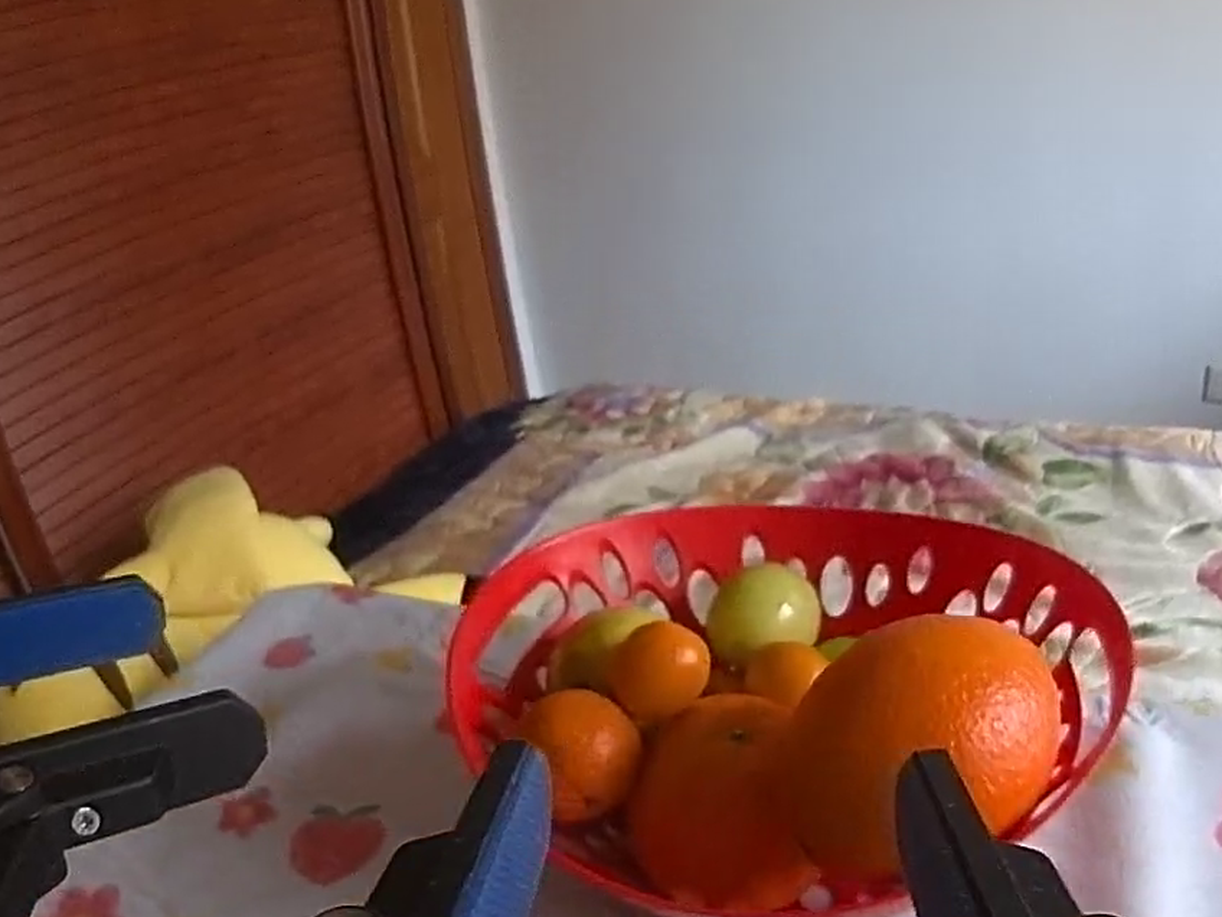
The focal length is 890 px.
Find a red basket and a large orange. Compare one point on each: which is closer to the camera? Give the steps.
Red basket: at (875, 570), depth ≈ 40.6 cm
Large orange: at (931, 681), depth ≈ 23.4 cm
Comparison: 23.4 < 40.6
Closer: large orange
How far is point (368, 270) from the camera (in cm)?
113.1
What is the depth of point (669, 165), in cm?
199.1
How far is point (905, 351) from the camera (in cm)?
201.8
